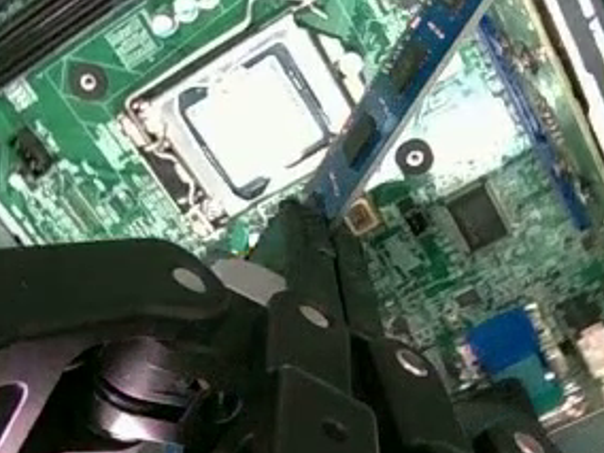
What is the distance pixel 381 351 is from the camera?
13.2 cm

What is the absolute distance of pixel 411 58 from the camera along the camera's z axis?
184 millimetres

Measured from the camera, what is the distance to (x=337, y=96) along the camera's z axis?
0.866ft

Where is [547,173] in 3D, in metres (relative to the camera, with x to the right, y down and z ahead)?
(0.079, -0.017, 0.280)

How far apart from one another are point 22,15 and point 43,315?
0.18 metres

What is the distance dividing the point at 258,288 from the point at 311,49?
137 millimetres

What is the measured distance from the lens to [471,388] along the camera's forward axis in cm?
30.4

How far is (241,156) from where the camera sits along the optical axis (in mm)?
269

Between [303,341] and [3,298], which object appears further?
[303,341]

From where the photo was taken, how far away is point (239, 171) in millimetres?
272

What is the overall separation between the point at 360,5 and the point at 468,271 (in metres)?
0.10

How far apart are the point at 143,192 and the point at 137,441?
17.5 cm

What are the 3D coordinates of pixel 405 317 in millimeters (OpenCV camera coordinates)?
(36, 33, 300)

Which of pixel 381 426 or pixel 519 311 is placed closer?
pixel 381 426

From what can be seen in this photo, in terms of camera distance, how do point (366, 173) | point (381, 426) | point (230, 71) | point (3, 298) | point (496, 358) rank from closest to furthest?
point (3, 298) < point (381, 426) < point (366, 173) < point (230, 71) < point (496, 358)

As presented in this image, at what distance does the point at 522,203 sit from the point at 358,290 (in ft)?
0.48

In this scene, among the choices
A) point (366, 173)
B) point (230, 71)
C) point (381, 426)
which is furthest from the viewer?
point (230, 71)

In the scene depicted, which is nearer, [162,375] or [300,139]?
[162,375]

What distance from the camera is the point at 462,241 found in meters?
0.29

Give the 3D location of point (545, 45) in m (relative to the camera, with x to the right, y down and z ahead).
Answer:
(0.053, -0.039, 0.192)

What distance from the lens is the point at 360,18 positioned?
260 millimetres

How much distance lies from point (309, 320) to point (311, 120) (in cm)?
14.9

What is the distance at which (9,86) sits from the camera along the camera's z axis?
26.4 cm
